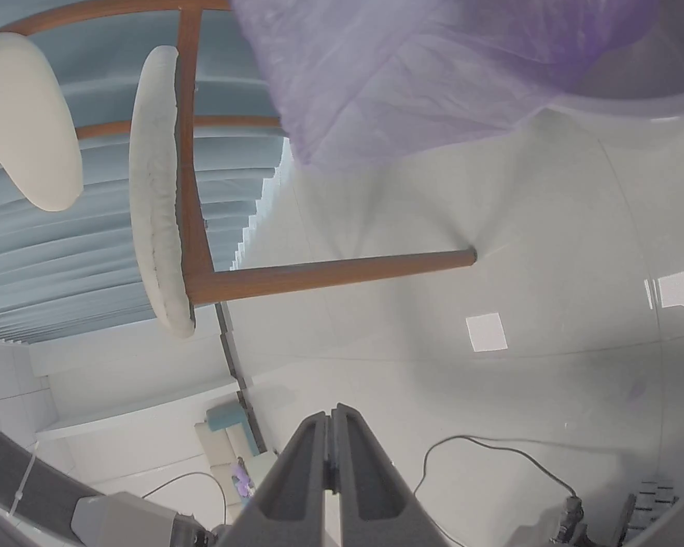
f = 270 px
(1) Can you estimate how far pixel (474,176) is from pixel (356,176), in centimetres?
Solution: 32.3 cm
(2) Which sits in front relative to the camera, pixel (352,360) or pixel (486,187)?
Solution: Pixel (486,187)
(3) what is distance between pixel (352,360) and pixel (413,371)
In centimetres, please.
Solution: 25.1 cm
(4) Which would the camera see as farther away: pixel (474,176) or pixel (104,160)?
Solution: Pixel (104,160)
(5) I'd like to know which is nearer the camera: pixel (356,176) or pixel (573,358).
Solution: Pixel (573,358)
(6) Please report the distance between the lens and pixel (413,371). In centimetres, please.
Solution: 58.1 cm
(7) How distant is pixel (573,358) from pixel (104,160), in centimetres?
Solution: 118.6 cm
